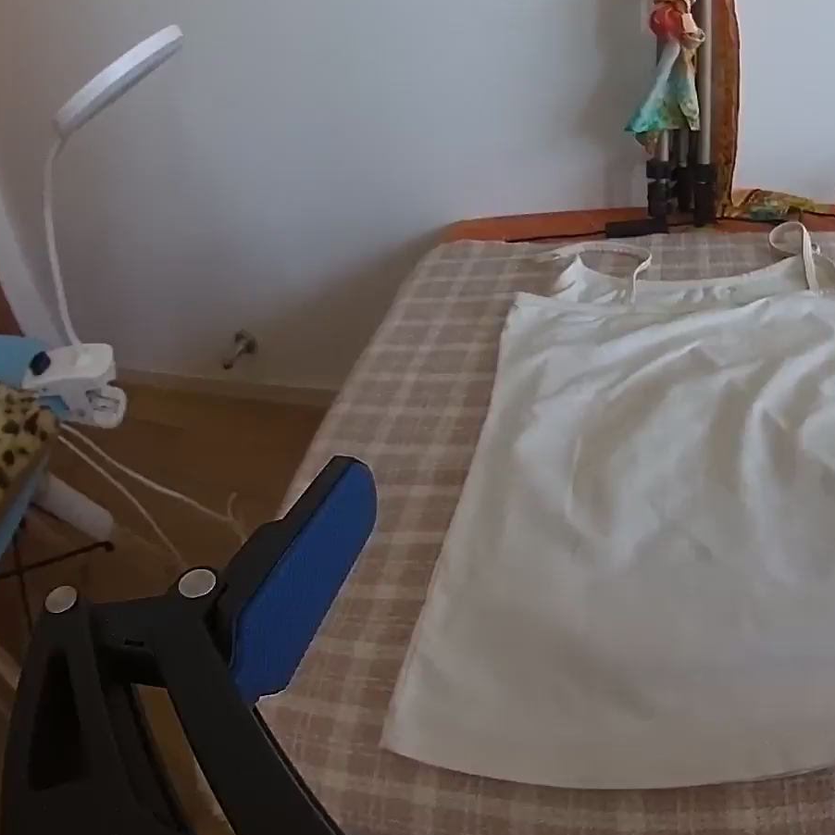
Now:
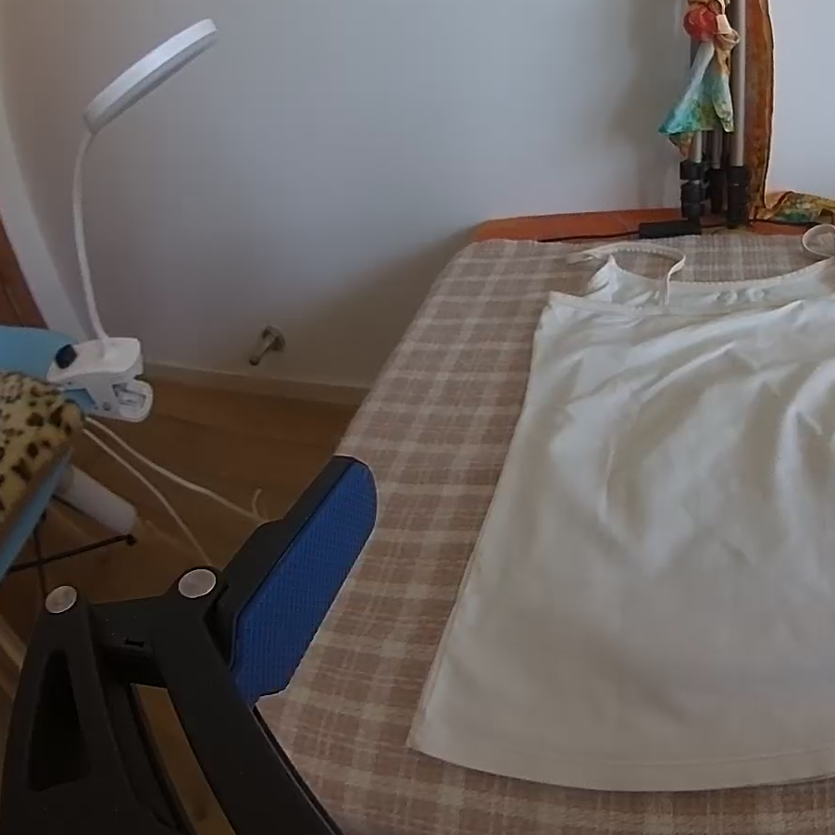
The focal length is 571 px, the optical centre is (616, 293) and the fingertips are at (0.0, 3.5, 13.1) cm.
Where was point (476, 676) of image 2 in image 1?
[446, 674]
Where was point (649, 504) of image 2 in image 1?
[615, 501]
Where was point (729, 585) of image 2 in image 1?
[695, 580]
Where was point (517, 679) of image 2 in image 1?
[487, 678]
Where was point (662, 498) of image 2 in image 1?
[628, 494]
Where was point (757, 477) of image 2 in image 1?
[723, 472]
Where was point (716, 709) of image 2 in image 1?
[683, 704]
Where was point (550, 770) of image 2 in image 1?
[521, 769]
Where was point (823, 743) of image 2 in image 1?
[792, 738]
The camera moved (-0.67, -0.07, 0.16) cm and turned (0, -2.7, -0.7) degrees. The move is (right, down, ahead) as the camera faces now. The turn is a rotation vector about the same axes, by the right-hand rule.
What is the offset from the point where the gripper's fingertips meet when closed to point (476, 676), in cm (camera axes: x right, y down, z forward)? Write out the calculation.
Same point in image 1: (446, 674)
Lens distortion: too large to triangulate
Estimated depth ≈ 23.2 cm
Right of the camera ≈ -7.0 cm
Down from the camera ≈ 19.1 cm
From the fingertips = (right, down, depth) − fingertips = (-7.0, 19.1, 23.2) − (0.0, 3.5, 13.1) = (-7.0, 15.6, 10.1) cm
Is that point where the fingertips would close? no
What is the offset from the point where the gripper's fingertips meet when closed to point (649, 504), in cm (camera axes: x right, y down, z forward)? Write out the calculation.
Same point in image 1: (615, 501)
Lens distortion: too large to triangulate
Estimated depth ≈ 31.9 cm
Right of the camera ≈ 1.9 cm
Down from the camera ≈ 12.5 cm
From the fingertips = (right, down, depth) − fingertips = (1.9, 12.5, 31.9) − (0.0, 3.5, 13.1) = (1.9, 9.0, 18.8) cm
Is that point where the fingertips would close? no
